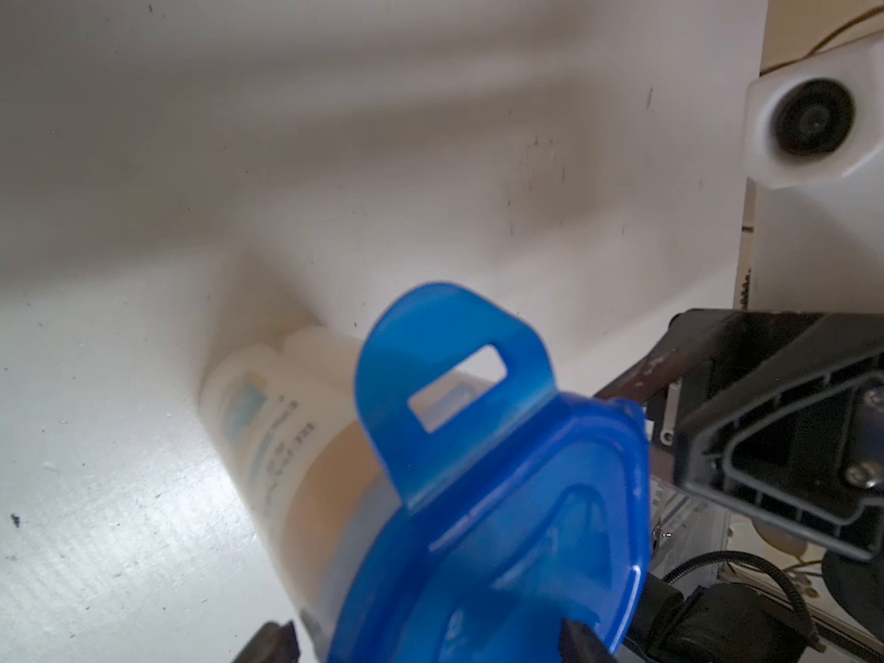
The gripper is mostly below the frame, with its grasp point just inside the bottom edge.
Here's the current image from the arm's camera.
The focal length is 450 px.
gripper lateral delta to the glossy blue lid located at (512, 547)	right 17 mm
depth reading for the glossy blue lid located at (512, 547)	84 mm
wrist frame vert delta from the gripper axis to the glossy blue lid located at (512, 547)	up 26 mm
